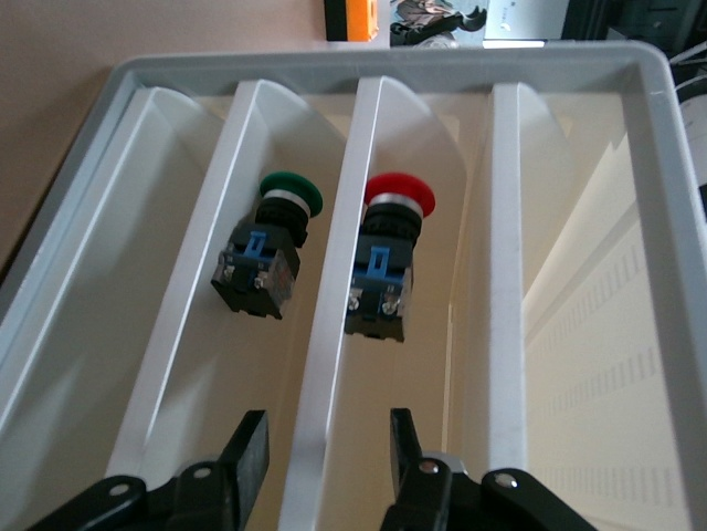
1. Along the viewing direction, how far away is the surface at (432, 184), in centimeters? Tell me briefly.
About 25.2 centimeters.
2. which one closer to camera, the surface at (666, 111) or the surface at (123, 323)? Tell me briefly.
The nearer one is the surface at (666, 111).
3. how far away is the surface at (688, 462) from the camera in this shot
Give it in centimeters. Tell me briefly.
Maybe 13.8 centimeters.
